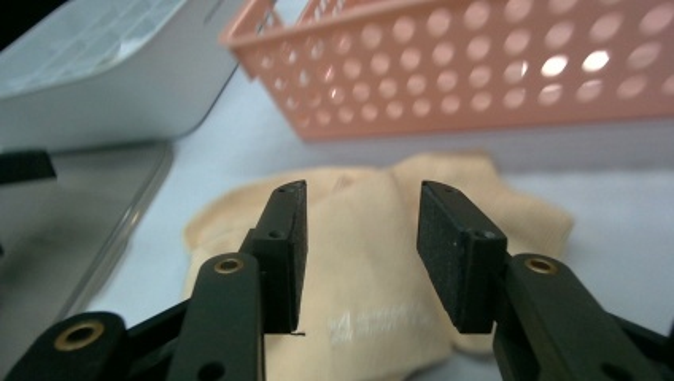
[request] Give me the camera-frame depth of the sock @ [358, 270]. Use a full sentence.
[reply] In camera coordinates, the sock @ [358, 270] has a depth of 6.0 in.
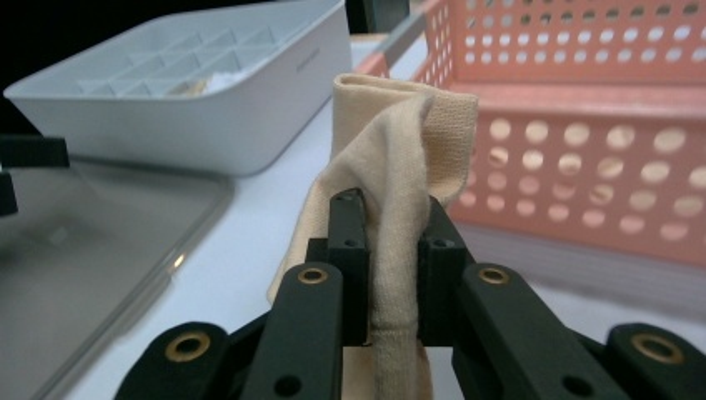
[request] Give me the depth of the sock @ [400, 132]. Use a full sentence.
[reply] In camera coordinates, the sock @ [400, 132] has a depth of 3.2 in.
